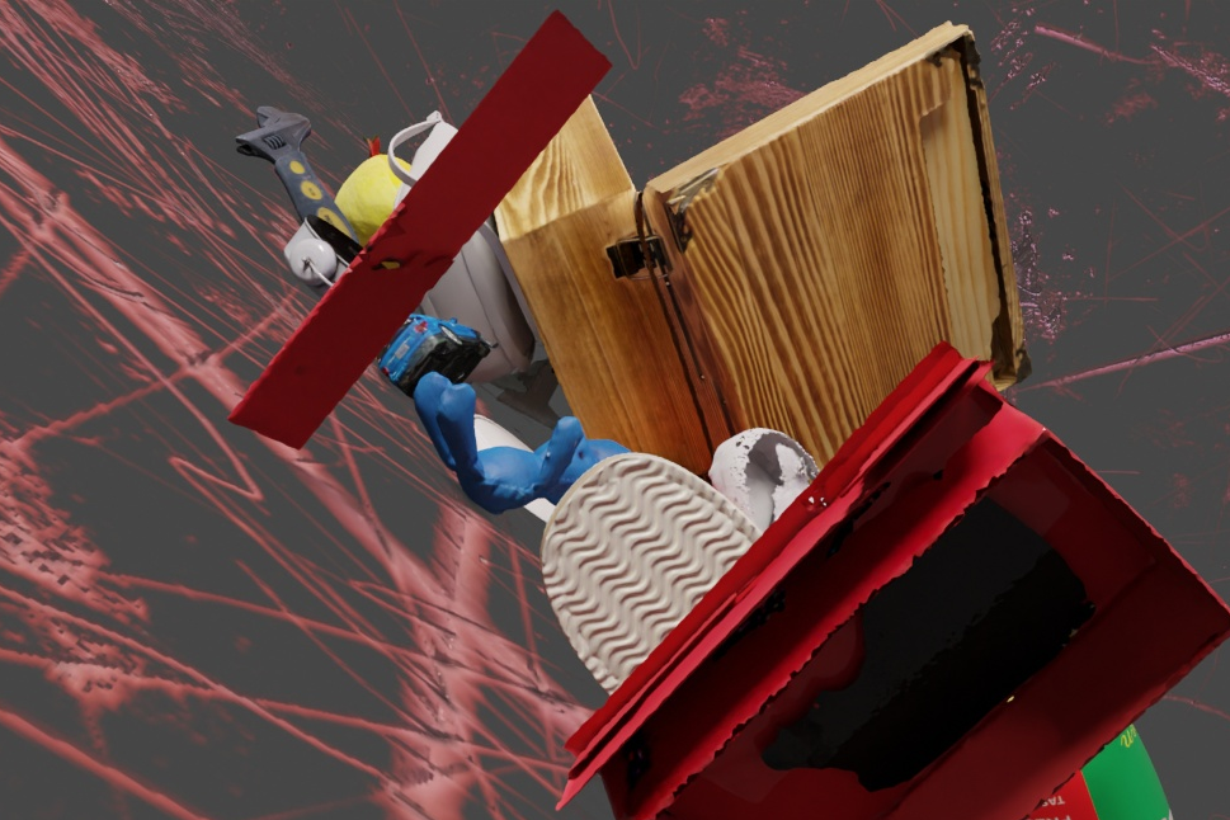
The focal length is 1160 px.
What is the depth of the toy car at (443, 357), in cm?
78.6
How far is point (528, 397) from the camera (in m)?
0.988
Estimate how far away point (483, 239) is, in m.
0.899
